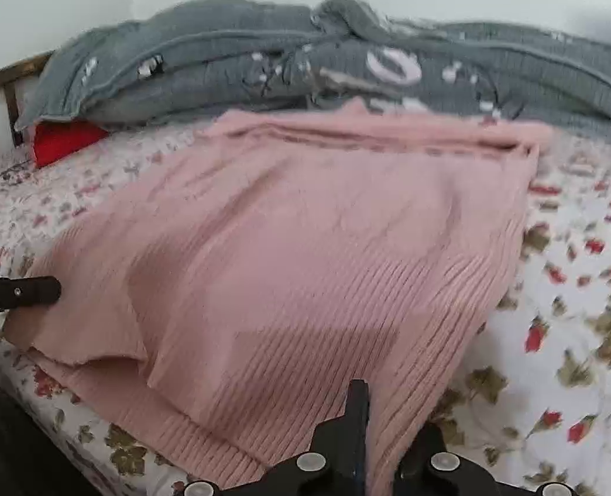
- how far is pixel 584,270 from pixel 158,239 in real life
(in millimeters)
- 217 millimeters
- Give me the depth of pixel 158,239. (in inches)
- 7.5 inches
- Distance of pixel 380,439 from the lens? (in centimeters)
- 8.0 centimeters
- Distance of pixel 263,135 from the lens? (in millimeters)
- 362 millimeters
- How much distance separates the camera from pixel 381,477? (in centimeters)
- 7.1 centimeters
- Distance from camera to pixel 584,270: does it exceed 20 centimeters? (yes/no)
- no
